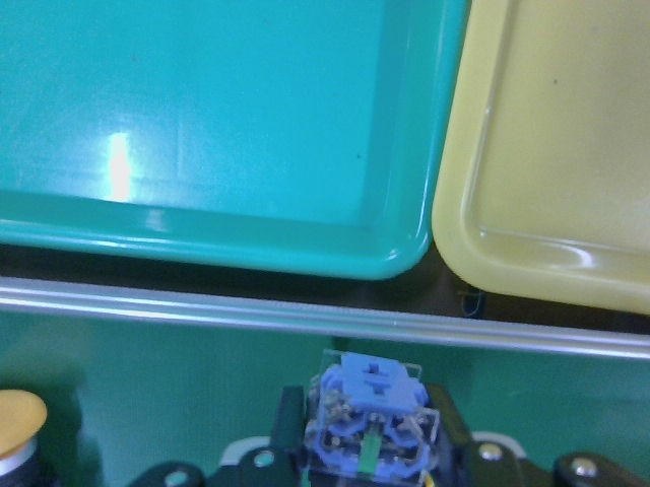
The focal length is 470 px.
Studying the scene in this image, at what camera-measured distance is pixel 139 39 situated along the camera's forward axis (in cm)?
22.2

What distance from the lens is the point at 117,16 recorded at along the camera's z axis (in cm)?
22.0

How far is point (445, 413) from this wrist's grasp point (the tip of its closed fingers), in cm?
3.5

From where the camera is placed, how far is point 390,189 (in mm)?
234

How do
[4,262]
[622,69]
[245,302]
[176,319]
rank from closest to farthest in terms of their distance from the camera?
[176,319]
[245,302]
[622,69]
[4,262]

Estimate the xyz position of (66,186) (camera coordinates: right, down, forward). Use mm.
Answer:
(-131, -29, 237)

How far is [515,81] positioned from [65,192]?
0.227m

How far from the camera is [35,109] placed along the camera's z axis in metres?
0.229

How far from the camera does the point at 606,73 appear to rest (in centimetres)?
22.2

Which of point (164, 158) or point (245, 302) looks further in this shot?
point (164, 158)

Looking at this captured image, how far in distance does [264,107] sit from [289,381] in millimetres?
129

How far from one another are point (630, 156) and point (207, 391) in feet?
0.739

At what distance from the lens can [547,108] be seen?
0.743ft

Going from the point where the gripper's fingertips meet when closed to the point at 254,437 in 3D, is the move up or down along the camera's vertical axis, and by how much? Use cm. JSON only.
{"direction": "down", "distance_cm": 2.1}

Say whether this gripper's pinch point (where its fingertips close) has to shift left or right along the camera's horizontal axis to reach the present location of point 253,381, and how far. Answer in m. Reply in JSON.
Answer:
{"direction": "left", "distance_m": 0.041}

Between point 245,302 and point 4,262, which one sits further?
point 4,262

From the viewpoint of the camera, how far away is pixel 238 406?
187 mm

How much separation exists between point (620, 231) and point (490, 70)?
4.46 inches

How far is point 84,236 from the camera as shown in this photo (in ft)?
0.709

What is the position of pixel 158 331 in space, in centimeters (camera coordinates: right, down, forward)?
(-6.4, 3.4, 18.1)

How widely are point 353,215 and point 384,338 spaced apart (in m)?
0.080

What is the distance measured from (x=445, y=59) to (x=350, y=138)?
2.22 inches

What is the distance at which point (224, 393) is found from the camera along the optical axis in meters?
0.187

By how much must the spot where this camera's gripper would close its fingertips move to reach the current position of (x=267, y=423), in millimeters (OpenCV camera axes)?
(-36, 15, 30)

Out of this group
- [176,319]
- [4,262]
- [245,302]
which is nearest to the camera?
[176,319]

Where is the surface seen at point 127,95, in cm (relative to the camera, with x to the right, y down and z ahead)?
(-9.6, -7.1, 22.8)
